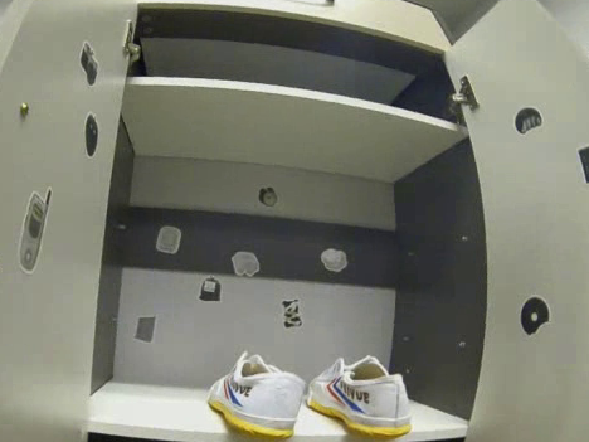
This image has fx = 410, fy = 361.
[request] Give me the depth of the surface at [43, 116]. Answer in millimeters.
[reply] 206 millimeters
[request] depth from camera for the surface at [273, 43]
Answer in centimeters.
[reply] 61.1 centimeters
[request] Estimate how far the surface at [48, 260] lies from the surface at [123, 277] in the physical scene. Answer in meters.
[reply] 0.437 meters
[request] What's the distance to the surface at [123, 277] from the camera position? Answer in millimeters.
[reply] 633 millimeters
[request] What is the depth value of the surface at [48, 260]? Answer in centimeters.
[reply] 22.4 centimeters
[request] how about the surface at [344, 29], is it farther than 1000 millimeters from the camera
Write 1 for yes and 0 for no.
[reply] 0
